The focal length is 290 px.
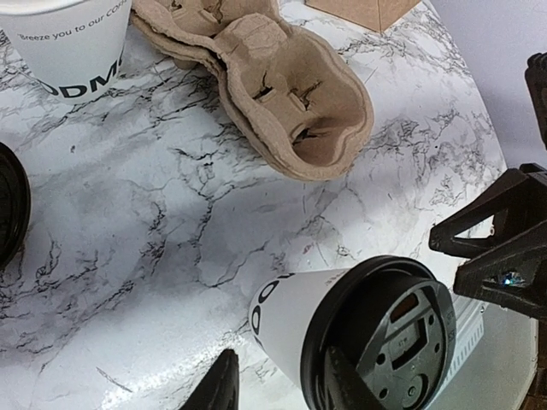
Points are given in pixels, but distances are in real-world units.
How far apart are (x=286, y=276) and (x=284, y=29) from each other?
0.588 feet

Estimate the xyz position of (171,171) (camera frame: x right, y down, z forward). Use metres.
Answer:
(-0.074, -0.027, 0.189)

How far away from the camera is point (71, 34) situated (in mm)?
91

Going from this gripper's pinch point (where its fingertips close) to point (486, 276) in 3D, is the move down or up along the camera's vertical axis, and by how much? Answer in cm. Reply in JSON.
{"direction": "up", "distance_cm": 2.1}

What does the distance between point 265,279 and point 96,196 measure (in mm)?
133

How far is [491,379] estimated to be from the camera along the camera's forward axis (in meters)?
0.364

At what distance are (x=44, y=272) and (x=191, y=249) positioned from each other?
4.10 inches

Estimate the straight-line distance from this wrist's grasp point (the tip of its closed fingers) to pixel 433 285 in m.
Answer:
0.066

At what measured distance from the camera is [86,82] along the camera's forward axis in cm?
14.0

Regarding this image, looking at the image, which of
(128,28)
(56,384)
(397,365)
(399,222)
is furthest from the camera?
(399,222)

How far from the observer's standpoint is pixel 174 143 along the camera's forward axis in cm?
19.2

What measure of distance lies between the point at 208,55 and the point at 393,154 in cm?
21.5

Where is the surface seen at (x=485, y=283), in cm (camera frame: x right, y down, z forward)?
(10.6, 3.7, 11.9)

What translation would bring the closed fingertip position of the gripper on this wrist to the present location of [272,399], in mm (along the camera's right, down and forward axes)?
(-6, 97, 103)

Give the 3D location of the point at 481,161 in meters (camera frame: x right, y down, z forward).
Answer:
(0.341, -0.083, 0.399)

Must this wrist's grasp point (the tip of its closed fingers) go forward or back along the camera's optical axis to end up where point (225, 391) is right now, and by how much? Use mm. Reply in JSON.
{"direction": "back", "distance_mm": 22}

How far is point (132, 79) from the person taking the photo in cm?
18.3

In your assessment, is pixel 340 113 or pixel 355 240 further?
pixel 355 240

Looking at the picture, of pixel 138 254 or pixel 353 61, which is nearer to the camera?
pixel 138 254

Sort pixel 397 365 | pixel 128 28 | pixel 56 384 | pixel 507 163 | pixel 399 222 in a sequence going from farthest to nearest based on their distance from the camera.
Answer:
pixel 507 163
pixel 399 222
pixel 128 28
pixel 56 384
pixel 397 365

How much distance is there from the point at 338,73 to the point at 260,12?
0.077m

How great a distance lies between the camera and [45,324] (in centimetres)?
13.6

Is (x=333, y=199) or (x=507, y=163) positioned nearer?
(x=333, y=199)

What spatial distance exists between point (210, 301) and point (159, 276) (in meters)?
0.039

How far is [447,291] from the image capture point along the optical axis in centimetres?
10.8

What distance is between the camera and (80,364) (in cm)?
14.2

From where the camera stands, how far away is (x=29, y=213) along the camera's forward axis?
129 mm
